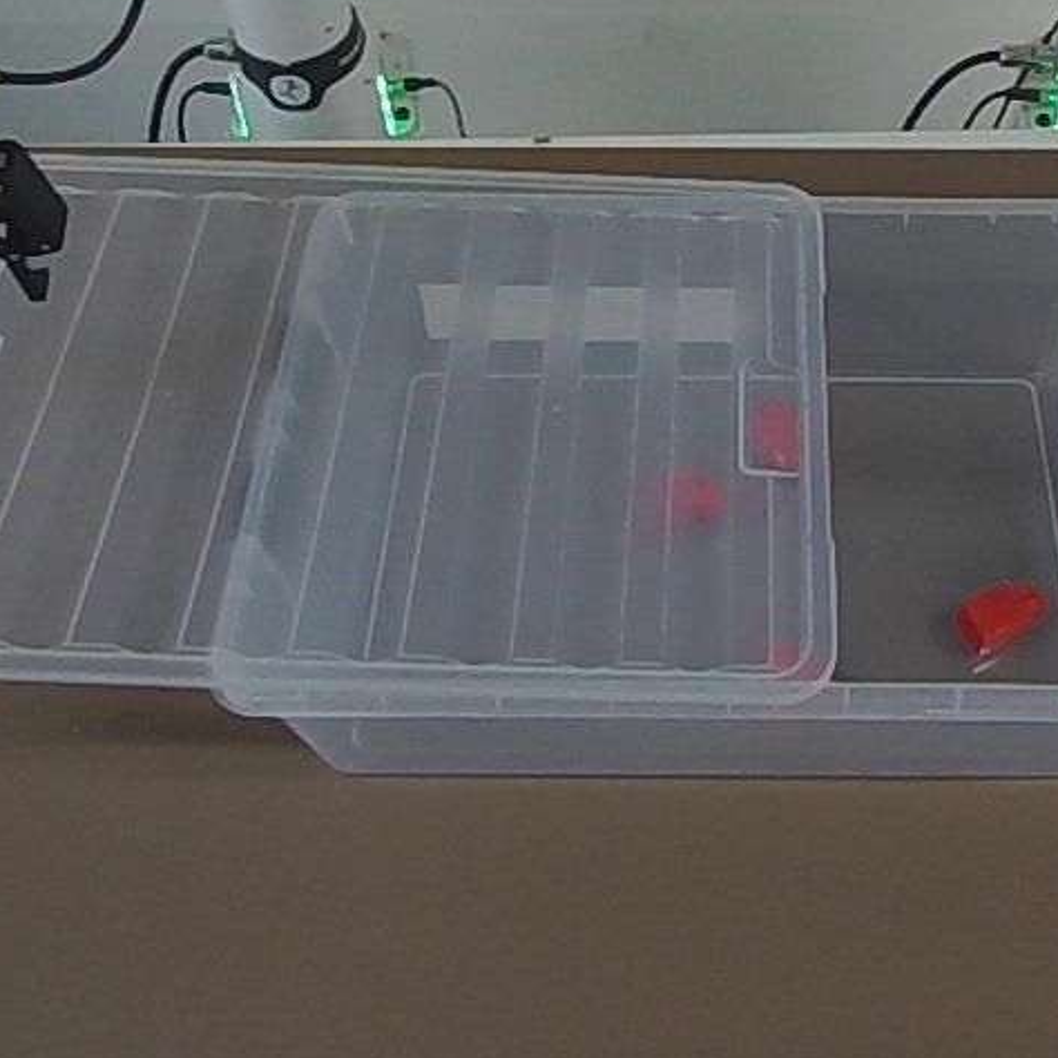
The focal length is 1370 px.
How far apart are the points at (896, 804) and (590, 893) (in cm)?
20.5
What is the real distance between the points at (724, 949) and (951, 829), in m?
0.166
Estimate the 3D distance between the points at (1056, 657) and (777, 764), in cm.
21.3
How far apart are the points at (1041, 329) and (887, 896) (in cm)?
48.4
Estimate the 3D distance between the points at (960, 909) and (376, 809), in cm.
37.9
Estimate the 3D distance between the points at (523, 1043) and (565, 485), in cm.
33.0
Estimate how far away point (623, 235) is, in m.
0.952
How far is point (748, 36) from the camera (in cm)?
193.7
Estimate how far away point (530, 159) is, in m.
1.242
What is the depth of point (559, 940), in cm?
84.3
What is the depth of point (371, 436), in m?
0.842
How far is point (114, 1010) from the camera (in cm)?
81.4
